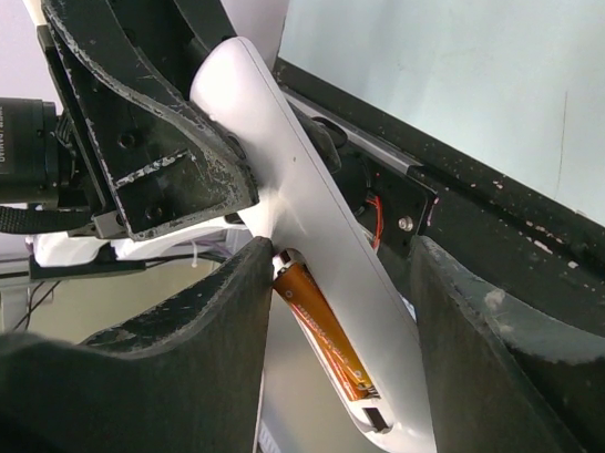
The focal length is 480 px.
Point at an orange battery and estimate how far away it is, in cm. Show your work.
Position in the image: (296, 286)
Edge pixels: (283, 268), (370, 397)
Apparent size = √((370 - 283)² + (397 - 268)²) = 156 px
Physical size ≈ 4.6 cm
Depth = focal length × physical size / apparent size = 480 × 4.6 / 156 = 14.2 cm
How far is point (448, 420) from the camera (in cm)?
9.9
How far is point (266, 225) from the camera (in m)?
0.149
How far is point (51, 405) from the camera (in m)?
0.042
